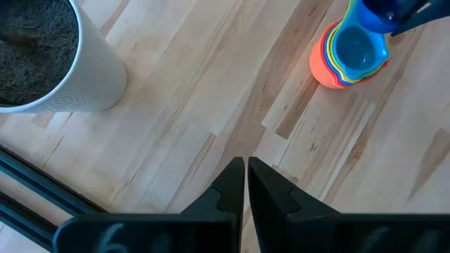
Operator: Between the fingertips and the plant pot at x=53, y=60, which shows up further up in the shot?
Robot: the plant pot at x=53, y=60
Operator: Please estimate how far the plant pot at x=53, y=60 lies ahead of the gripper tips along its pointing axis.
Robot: 132 mm
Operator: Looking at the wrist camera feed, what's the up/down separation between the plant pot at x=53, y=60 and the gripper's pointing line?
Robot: up: 43 mm
